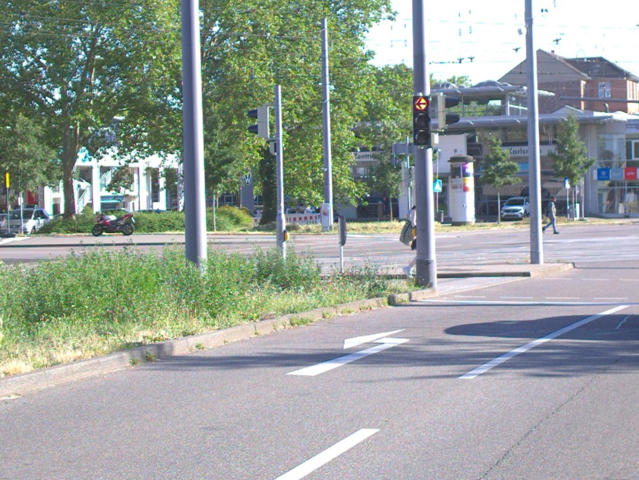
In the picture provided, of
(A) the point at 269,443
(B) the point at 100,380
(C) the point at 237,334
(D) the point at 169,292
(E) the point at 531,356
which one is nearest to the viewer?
(A) the point at 269,443

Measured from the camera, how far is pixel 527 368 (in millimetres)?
14531

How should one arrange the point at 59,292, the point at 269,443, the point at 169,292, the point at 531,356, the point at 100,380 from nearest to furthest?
the point at 269,443
the point at 100,380
the point at 531,356
the point at 59,292
the point at 169,292

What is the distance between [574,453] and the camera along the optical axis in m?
9.83

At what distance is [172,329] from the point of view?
16.9m

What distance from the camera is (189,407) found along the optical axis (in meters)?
11.8

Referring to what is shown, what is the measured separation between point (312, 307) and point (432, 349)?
341 centimetres

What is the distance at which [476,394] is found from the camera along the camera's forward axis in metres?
12.6

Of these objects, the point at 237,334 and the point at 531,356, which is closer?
the point at 531,356

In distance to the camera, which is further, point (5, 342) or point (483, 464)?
point (5, 342)

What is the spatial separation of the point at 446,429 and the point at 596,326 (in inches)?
344

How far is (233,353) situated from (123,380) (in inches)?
95.9

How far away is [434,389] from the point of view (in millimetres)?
12924

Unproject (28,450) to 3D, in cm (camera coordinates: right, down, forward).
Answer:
(-172, 124, 982)

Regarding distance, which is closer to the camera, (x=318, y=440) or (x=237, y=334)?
(x=318, y=440)

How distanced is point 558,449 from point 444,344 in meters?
6.88

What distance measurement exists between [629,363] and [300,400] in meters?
3.99

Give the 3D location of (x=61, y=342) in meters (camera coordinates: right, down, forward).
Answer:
(-2.58, 1.02, 16.54)

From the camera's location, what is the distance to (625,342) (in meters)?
17.2

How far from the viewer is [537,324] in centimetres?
1941

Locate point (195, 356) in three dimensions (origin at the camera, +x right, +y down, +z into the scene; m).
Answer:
(-1.15, 1.07, 15.34)

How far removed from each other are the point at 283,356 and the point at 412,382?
2.42 meters

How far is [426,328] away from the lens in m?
18.7
